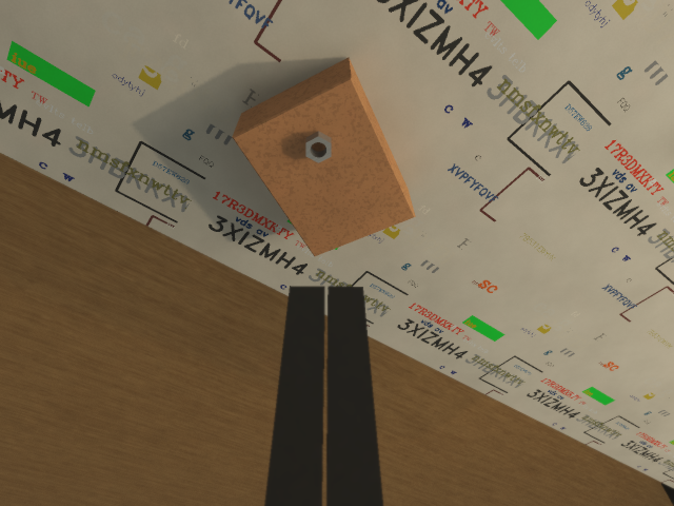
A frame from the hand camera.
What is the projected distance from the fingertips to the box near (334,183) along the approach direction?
About 11.5cm, forward only.
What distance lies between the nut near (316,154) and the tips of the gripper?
About 11.1cm.
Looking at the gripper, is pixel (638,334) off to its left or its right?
Right, no doubt.
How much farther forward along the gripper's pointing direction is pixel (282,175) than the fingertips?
11.5cm.
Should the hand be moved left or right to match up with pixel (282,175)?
Confirmed: left.
